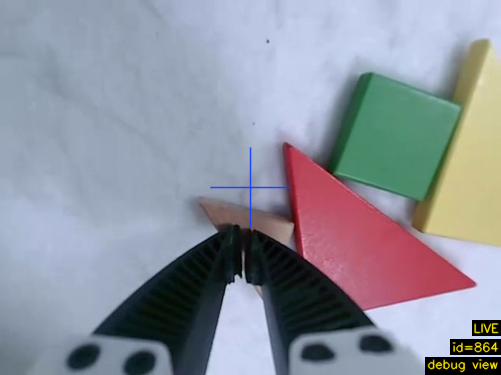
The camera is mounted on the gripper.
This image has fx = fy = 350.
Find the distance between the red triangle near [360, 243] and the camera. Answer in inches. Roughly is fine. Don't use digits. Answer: five inches
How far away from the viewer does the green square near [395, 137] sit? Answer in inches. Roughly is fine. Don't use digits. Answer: five inches
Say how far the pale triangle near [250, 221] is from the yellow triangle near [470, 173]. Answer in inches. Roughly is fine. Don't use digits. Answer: three inches
